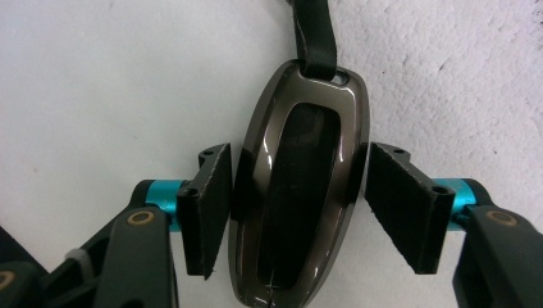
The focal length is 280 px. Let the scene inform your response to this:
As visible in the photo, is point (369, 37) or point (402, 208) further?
point (369, 37)

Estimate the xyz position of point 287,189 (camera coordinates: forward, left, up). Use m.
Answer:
(0.083, -0.005, -0.011)

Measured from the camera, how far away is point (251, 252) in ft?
0.28

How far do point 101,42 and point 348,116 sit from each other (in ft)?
0.32

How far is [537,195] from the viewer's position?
4.08 inches

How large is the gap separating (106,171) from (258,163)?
7.0 cm

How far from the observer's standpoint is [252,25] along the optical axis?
0.339 feet

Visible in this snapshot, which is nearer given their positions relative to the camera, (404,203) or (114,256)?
(114,256)

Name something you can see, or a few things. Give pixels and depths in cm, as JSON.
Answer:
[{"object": "dark glossy oval key fob", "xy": [297, 186], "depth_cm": 8.2}, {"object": "white foam mat", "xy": [96, 77], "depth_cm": 10.8}, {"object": "black strap", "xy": [314, 35], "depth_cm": 7.8}]

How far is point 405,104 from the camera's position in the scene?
0.10 meters

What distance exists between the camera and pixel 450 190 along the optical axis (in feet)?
0.21

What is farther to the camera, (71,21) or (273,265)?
(71,21)

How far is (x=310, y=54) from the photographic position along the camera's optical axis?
0.251 ft

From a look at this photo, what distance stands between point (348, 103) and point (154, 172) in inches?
3.11

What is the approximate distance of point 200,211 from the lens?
64mm

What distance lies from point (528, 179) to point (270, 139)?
0.10 meters

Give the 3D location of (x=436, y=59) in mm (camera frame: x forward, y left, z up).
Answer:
(101, -60, 34)

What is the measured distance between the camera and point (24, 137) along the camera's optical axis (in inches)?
4.43
